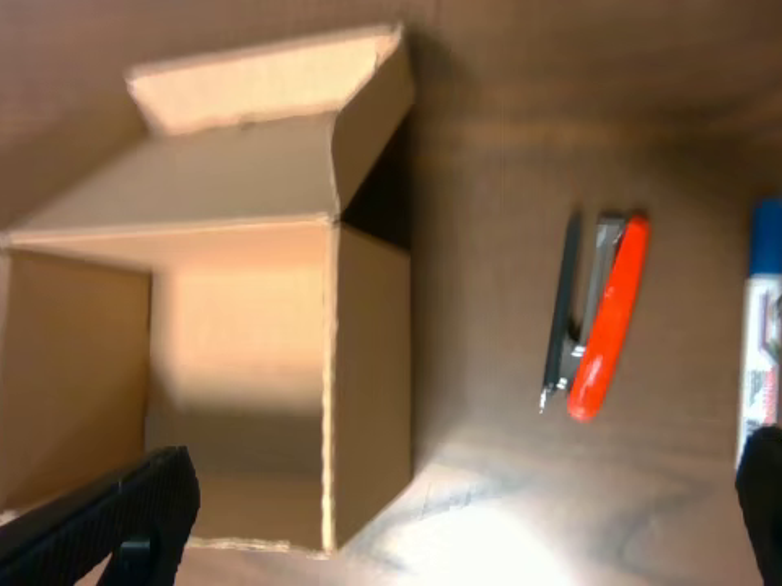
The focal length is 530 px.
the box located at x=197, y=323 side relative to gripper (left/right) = Left
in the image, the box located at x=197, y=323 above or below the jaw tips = Above
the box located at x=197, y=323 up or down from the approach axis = Down
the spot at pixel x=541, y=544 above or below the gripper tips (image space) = Below
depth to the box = 34.3 centimetres
